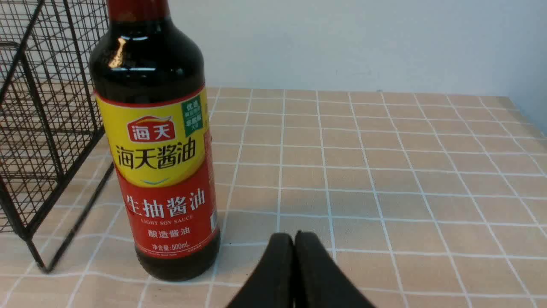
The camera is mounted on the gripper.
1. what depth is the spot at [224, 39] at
54.3 cm.
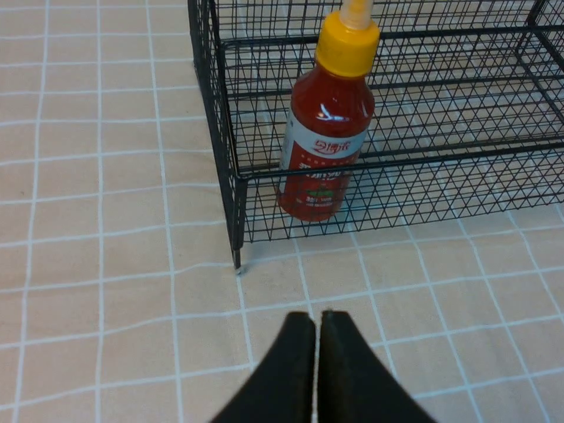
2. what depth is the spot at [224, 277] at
39.4 cm.
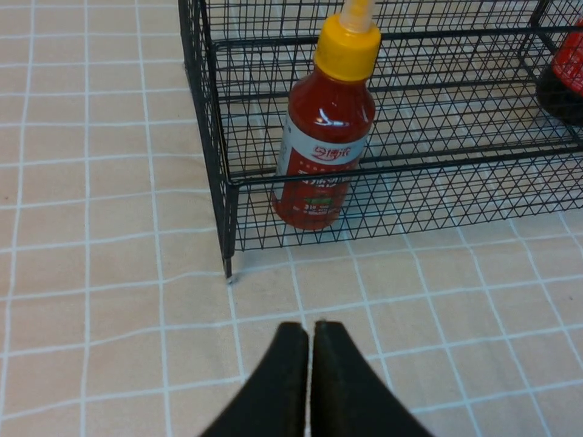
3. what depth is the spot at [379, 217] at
44.4 cm.
